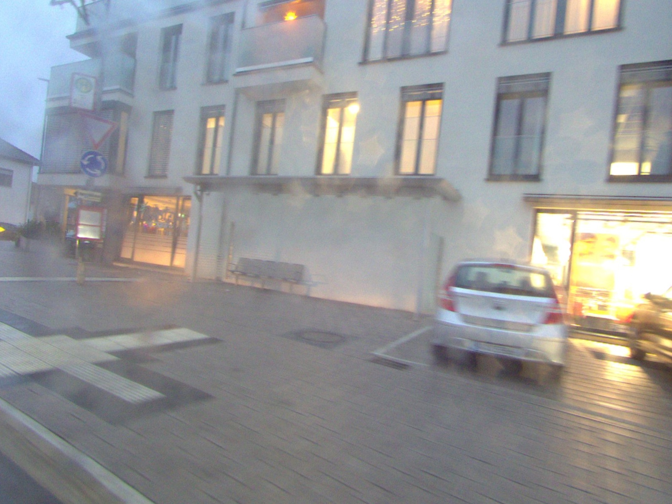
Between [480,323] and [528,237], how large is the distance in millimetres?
5178

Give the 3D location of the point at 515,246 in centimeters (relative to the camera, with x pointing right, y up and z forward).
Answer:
(423, 13, 963)

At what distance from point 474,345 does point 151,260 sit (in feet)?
45.5

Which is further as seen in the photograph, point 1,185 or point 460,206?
point 1,185

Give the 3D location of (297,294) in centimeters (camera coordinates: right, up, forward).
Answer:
(-115, -123, 1242)

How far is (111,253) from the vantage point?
16.7m

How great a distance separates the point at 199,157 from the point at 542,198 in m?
11.4

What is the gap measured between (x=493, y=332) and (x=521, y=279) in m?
0.73

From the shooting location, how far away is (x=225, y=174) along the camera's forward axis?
46.4 ft

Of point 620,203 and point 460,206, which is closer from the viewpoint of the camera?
point 620,203

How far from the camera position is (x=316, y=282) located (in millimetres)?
12149

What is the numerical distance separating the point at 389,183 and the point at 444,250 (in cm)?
241

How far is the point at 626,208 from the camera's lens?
28.4ft

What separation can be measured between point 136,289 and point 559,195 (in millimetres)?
9720

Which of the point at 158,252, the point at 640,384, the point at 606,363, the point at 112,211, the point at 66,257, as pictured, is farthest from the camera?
the point at 66,257

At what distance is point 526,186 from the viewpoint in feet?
31.6

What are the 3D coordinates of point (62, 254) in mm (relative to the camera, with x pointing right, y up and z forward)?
(-11826, -98, 18233)

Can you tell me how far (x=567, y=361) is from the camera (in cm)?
477

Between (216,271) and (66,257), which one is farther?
(66,257)

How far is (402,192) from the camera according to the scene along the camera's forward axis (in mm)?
9465

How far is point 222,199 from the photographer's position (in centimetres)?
1411

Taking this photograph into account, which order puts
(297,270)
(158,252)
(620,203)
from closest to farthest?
1. (620,203)
2. (297,270)
3. (158,252)

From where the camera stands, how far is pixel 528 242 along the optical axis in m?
9.51
